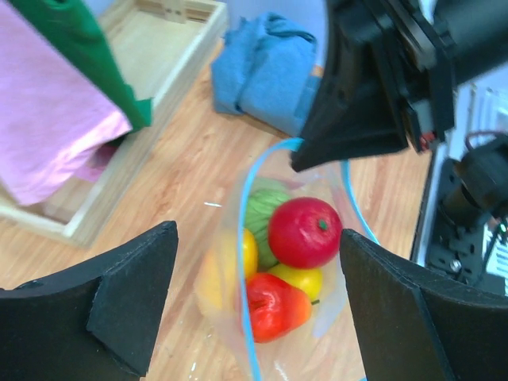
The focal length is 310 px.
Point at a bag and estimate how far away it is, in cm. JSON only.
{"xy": [302, 355], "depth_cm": 37.2}
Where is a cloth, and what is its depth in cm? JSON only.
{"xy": [262, 78], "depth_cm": 51.6}
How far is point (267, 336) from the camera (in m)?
0.276
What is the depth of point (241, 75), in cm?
52.5
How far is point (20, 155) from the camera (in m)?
0.248
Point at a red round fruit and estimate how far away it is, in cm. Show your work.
Position in the image: (305, 226)
Endpoints: (305, 197), (305, 267)
Span in the image = 267 - 197 = 70 px
Actual span: about 7.3 cm
Depth = focal length * actual span / span in the image = 310 * 7.3 / 70 = 32.3 cm
